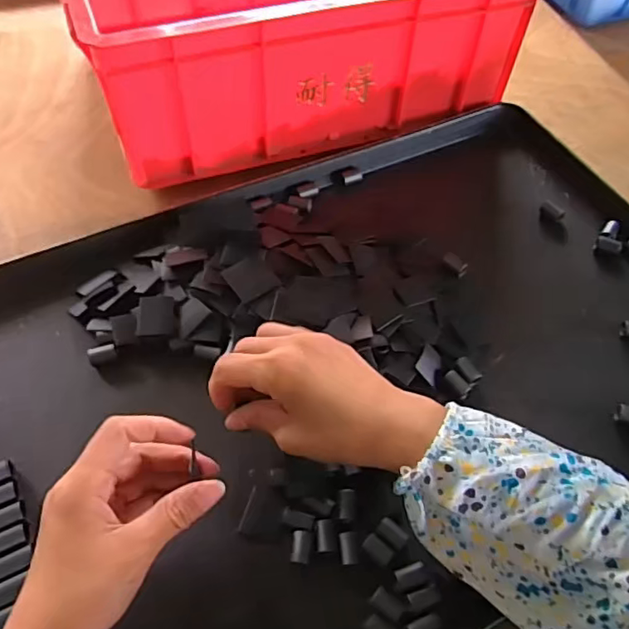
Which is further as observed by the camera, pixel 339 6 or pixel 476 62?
pixel 476 62

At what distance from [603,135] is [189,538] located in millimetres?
593

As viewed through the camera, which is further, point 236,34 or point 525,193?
point 525,193

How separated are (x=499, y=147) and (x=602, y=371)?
25.7cm

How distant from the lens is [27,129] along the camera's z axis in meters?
0.602

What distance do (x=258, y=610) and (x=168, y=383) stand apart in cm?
17.3

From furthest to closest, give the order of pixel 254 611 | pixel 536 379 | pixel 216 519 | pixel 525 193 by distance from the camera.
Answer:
1. pixel 525 193
2. pixel 536 379
3. pixel 216 519
4. pixel 254 611

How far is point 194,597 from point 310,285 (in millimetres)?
230

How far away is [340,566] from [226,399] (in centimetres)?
12.9

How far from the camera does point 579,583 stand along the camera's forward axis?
30.2 centimetres

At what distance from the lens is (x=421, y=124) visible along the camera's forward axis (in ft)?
1.927

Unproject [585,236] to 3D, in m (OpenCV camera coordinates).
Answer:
(0.253, -0.072, 0.529)

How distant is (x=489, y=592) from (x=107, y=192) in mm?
465

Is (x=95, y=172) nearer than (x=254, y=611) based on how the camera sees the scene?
No

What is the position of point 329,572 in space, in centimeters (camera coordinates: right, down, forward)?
(1.0, 16.1, 35.0)

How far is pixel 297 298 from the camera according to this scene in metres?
0.439

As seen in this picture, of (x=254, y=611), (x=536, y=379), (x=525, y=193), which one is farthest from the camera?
(x=525, y=193)

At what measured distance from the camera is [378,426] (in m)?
0.313

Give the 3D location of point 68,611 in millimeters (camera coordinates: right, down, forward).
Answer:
(-118, 143, 275)

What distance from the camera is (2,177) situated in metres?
0.559

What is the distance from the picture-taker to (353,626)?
33.4 centimetres

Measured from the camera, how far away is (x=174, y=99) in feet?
1.575

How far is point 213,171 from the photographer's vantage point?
55.1cm
